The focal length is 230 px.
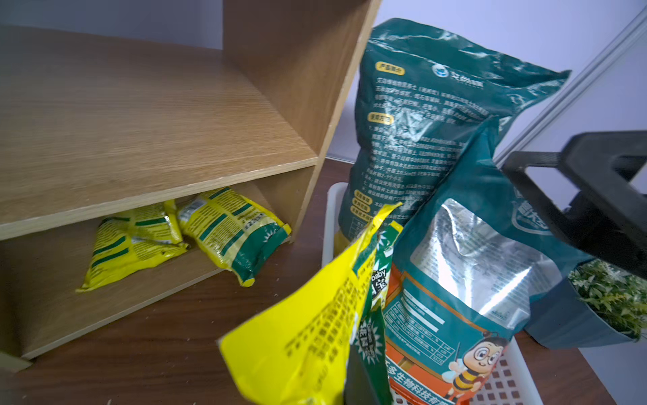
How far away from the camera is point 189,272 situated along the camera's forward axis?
0.945 feet

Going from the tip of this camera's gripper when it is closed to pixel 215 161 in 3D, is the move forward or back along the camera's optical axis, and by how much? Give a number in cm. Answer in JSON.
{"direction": "forward", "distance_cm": 10.9}

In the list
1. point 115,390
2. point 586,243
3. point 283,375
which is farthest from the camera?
point 115,390

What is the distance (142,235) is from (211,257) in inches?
3.17

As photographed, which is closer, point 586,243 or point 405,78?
point 586,243

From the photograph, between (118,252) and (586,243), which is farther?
(118,252)

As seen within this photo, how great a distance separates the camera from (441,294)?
242mm

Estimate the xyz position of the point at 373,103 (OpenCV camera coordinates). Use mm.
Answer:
(55, -113, 250)

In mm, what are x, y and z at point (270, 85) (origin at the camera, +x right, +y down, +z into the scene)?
(-68, -154, 294)

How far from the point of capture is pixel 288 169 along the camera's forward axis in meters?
0.24

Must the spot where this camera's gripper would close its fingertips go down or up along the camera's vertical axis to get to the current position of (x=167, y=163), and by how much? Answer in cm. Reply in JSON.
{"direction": "up", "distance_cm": 8.8}

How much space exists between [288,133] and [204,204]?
15.2 centimetres

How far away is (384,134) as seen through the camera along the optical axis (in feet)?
0.83

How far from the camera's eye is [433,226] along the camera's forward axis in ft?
0.83

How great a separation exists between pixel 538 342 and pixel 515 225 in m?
0.37

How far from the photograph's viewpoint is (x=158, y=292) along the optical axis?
264 mm

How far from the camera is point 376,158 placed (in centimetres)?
26.4

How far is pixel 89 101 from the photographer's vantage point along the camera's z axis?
0.20 m

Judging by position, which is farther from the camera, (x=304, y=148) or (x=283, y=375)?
(x=304, y=148)

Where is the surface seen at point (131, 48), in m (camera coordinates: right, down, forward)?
(-0.224, -0.181, 0.265)

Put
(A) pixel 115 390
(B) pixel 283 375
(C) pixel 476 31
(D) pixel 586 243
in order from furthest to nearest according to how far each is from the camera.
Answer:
(C) pixel 476 31
(A) pixel 115 390
(D) pixel 586 243
(B) pixel 283 375

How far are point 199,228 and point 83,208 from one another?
0.16 m

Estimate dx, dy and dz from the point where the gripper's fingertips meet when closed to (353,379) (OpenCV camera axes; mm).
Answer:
(9, -2, -26)

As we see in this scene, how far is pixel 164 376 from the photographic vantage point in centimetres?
23.8

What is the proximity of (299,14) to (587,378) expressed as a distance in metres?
0.77

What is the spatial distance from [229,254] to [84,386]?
0.17 metres

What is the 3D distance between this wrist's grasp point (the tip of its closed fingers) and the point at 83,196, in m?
0.18
